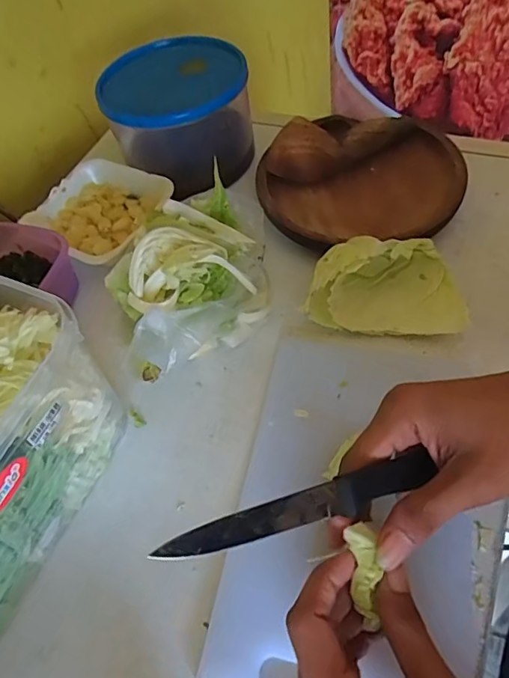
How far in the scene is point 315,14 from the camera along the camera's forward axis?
128.9 cm

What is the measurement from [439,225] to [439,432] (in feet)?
0.86

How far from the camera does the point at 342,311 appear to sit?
397 mm

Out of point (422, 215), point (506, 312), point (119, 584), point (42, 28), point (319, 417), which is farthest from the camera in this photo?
point (42, 28)

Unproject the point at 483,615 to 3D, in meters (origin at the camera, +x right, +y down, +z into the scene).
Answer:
(0.135, 0.162, 0.290)

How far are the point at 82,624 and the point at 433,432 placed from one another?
9.66 inches

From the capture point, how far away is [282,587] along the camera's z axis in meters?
0.31

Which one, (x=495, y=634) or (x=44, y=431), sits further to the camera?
(x=495, y=634)

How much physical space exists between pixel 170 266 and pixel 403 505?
0.726 feet

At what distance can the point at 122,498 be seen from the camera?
13.90 inches

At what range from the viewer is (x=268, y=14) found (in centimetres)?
114.4

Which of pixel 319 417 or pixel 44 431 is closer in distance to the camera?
pixel 44 431

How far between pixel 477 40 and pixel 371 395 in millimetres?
1322

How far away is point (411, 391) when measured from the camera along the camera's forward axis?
0.27m

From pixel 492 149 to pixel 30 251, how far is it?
1.554 feet

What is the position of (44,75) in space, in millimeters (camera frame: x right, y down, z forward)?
(-247, -311, 583)

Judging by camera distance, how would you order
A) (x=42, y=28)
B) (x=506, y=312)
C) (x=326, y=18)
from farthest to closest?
(x=326, y=18) → (x=42, y=28) → (x=506, y=312)

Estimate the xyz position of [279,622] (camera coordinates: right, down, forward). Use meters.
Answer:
(0.015, 0.171, 0.298)

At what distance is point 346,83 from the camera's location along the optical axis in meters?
1.49

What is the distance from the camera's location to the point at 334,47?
1.41 metres

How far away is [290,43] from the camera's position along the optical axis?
1236 mm

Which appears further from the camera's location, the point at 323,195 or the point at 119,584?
the point at 323,195

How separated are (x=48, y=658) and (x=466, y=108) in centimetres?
159.8
